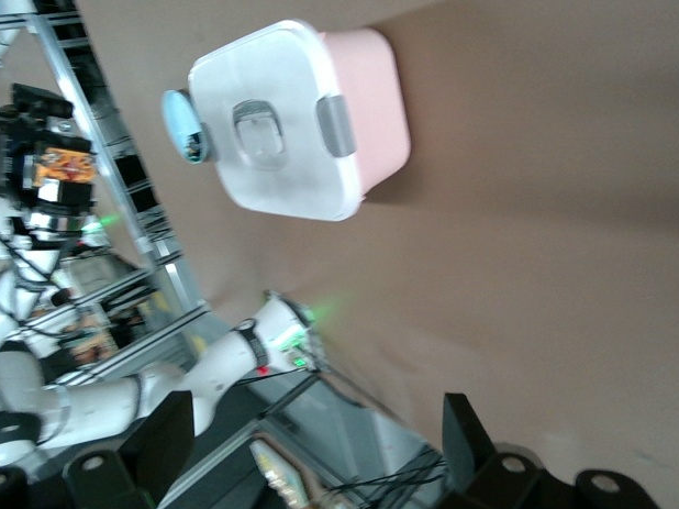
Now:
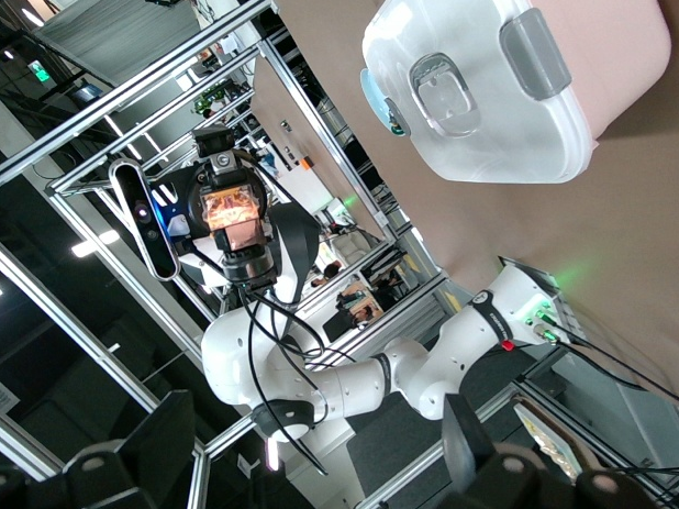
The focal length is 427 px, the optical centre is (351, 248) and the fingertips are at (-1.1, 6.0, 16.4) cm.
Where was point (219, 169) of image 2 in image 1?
[59, 132]
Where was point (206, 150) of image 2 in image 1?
[44, 109]
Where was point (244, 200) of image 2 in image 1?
[85, 166]
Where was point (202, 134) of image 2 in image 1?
[46, 96]
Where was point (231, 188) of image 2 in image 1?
[78, 152]
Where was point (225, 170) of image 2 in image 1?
[68, 135]
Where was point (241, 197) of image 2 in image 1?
[84, 162]
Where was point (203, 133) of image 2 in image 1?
[47, 96]
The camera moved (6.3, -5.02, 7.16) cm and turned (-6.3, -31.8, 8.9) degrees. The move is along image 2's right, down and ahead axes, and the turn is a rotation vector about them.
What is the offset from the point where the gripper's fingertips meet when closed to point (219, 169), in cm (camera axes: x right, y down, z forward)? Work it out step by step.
In image 1: (59, 132)
Lens distortion: small
Without the rotation = (59, 132) rotated by (6.3, 31.8, -8.9) degrees = (313, 129)
Parallax in x = 313 - 219 = 94 px
Pixels from centre = 313 - 351 = -38 px
Depth = (focal length · move right - pixels from centre · move ahead) / parallax = (427 · 6.3 - (-38) · 7.16) / 94 = (2690.1 - (-272.08)) / 94 = 2962.18 / 94 = 31.5 cm
Right of the camera = (x - centre x) · depth / focal length = (219 - 351) · 31.5 / 427 = -9.7 cm
Down from the camera = (y - centre y) · depth / focal length = (169 - 248) · 31.5 / 427 = -5.8 cm
From the fingertips = (right, down, depth) - fingertips = (-9.7, -5.8, 31.5) - (-1.1, 6.0, 16.4) = (-8.6, -11.8, 15.1) cm
Between the fingers? no
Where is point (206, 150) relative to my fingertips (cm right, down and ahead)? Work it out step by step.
In image 1: (44, 109)
Lens distortion: small
Without the rotation = (44, 109) rotated by (6.3, 31.8, -8.9) degrees = (300, 113)
Parallax in x = 300 - 206 = 94 px
Pixels from centre = 300 - 351 = -51 px
Depth = (focal length · move right - pixels from centre · move ahead) / parallax = (427 · 6.3 - (-51) · 7.16) / 94 = (2690.1 - (-365.16)) / 94 = 3055.26 / 94 = 32.5 cm
Right of the camera = (x - centre x) · depth / focal length = (206 - 351) · 32.5 / 427 = -11.0 cm
Down from the camera = (y - centre y) · depth / focal length = (150 - 248) · 32.5 / 427 = -7.5 cm
From the fingertips = (right, down, depth) - fingertips = (-11.0, -7.5, 32.5) - (-1.1, 6.0, 16.4) = (-9.9, -13.5, 16.1) cm
Between the fingers? no
